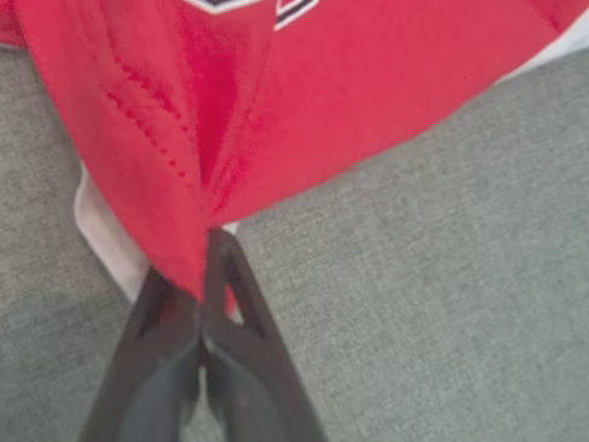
(1) How far does the point at (x=522, y=169) lie from the point of view of this shot?
[A] 11.7 cm
[B] 17.8 cm
Solution: [B]
(2) How far into the scene is the point at (x=422, y=43), counting from the camera?
[A] 14.4 cm
[B] 21.2 cm
Solution: [A]
(3) Is the point at (x=166, y=51) nearer the camera than the point at (x=430, y=183) is?
[A] No
[B] Yes
Solution: [B]
